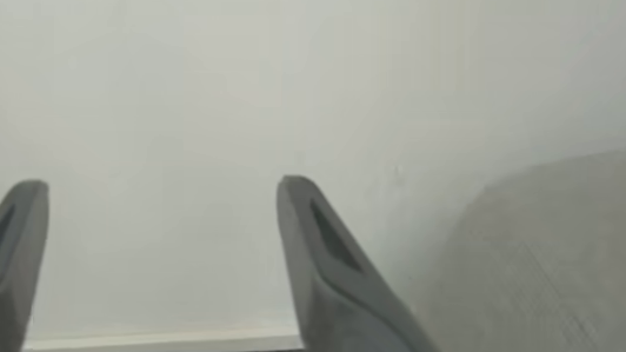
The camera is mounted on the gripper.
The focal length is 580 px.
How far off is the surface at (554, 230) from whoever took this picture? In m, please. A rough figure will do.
0.39m
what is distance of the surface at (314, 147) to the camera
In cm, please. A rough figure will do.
54cm
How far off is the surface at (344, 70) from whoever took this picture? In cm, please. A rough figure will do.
51cm
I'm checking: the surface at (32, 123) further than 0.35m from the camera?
yes
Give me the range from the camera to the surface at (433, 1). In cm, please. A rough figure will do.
49cm
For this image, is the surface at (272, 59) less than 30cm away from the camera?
no
